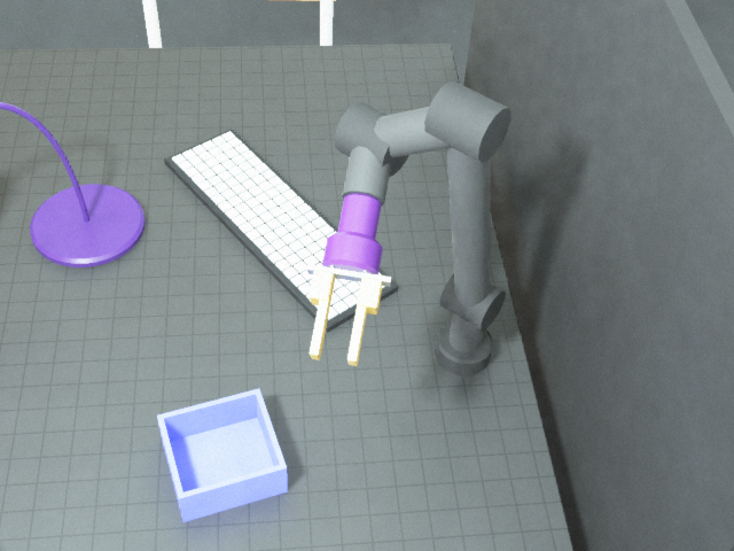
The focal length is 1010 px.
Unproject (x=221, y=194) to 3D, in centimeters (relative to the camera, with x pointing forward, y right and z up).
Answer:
(157.9, -22.7, 12.6)

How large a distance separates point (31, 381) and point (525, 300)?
0.733 metres

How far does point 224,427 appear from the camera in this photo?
51.58 inches

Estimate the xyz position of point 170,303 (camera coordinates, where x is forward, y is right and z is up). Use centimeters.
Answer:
(144.7, -28.1, -4.0)

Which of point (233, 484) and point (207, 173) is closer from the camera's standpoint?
point (233, 484)

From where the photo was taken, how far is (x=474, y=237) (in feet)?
3.759

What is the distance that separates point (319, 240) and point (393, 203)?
155 mm

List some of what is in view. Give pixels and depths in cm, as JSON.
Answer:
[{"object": "bin", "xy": [223, 455], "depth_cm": 128.3}, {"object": "keyboard", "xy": [266, 217], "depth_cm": 154.6}]

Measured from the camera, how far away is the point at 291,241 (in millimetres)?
1516

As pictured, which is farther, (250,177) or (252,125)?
(252,125)

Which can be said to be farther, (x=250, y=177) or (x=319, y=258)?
(x=250, y=177)

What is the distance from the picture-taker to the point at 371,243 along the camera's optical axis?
1.029m

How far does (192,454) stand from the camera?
128.2 cm

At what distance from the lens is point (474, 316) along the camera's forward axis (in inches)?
50.77

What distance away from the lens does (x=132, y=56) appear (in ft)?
5.979

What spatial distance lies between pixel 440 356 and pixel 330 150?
46.7cm

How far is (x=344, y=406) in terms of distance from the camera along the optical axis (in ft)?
4.405

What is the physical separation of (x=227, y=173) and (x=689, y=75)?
2.820ft
